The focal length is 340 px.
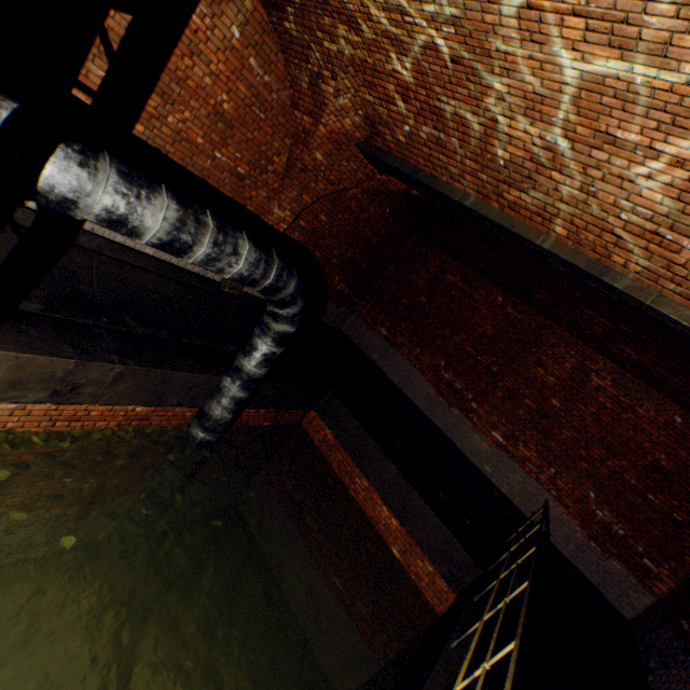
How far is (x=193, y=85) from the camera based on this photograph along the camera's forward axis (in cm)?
492

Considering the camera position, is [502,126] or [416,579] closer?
[502,126]

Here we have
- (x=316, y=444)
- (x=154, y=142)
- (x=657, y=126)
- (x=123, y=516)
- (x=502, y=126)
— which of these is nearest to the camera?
(x=657, y=126)

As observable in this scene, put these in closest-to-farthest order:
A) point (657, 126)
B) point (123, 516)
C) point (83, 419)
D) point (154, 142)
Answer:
1. point (657, 126)
2. point (83, 419)
3. point (154, 142)
4. point (123, 516)

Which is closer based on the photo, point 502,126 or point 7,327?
point 502,126

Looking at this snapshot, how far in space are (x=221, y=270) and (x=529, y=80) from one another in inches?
133

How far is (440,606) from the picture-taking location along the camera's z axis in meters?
6.36

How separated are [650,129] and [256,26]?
524cm

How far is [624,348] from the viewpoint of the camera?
6.68 metres

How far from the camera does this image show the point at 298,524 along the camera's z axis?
326 inches

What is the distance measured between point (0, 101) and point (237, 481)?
809 centimetres

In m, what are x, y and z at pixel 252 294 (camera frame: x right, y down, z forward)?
(-2.15, -1.17, 8.04)

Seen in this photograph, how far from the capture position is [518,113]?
10.0 feet

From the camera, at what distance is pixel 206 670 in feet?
22.0

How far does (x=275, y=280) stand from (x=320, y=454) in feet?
16.8

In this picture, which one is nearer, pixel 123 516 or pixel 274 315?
pixel 274 315

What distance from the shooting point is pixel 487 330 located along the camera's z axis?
8906 millimetres

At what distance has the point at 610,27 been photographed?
1.96 meters

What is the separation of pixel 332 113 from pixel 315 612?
385 inches

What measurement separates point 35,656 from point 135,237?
6841mm

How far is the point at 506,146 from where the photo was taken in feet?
11.4

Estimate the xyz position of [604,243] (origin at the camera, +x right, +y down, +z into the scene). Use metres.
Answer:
(2.61, -1.02, 3.47)

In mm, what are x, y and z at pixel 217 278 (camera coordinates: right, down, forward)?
(-2662, -1381, 7188)
